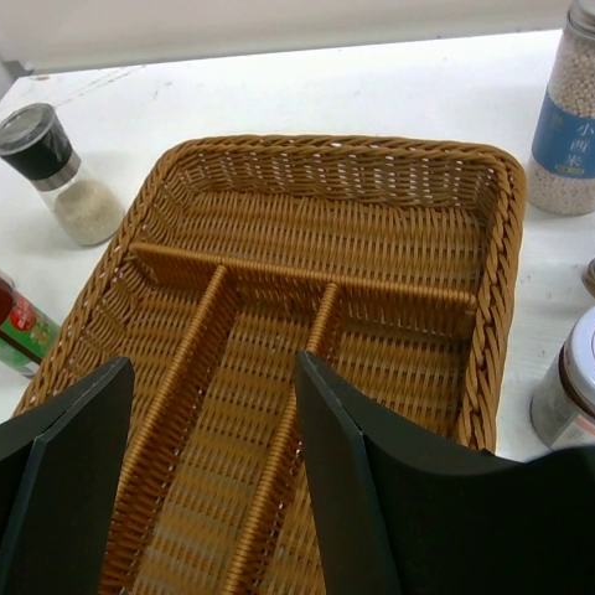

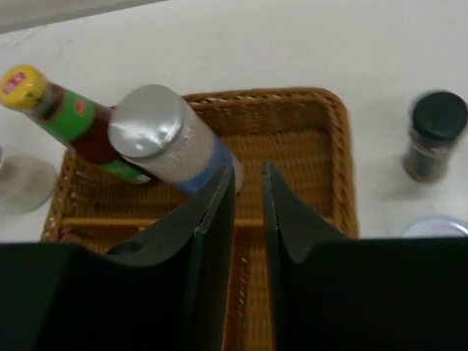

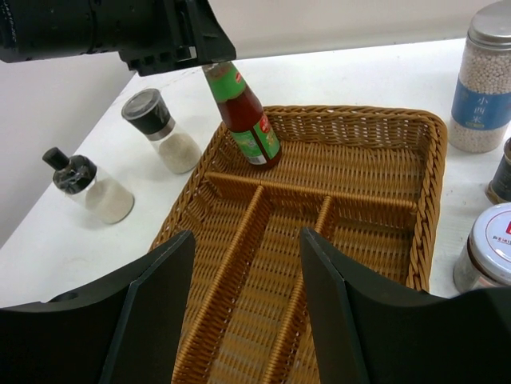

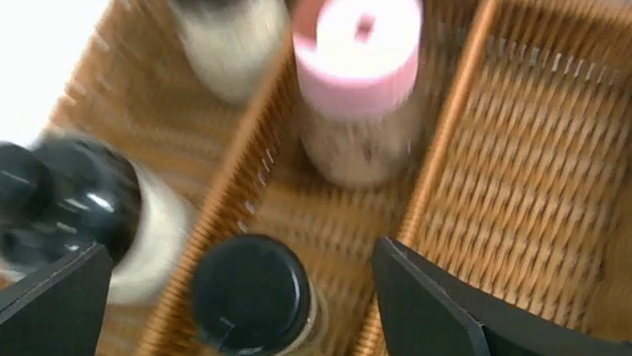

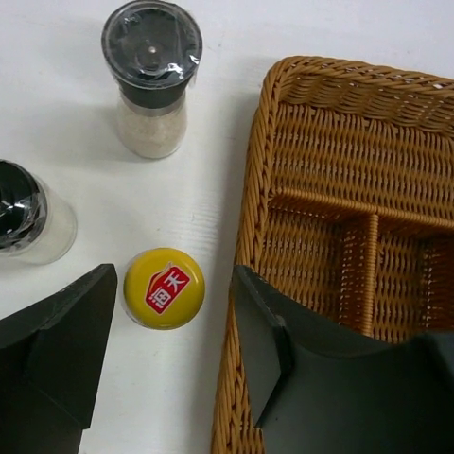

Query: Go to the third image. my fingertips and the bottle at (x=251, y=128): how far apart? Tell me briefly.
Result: 25.5 centimeters in a straight line.
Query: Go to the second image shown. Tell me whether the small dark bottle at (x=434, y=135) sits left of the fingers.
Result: No
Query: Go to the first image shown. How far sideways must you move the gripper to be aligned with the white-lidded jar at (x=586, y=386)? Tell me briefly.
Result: 16.6 centimeters to the right or so.
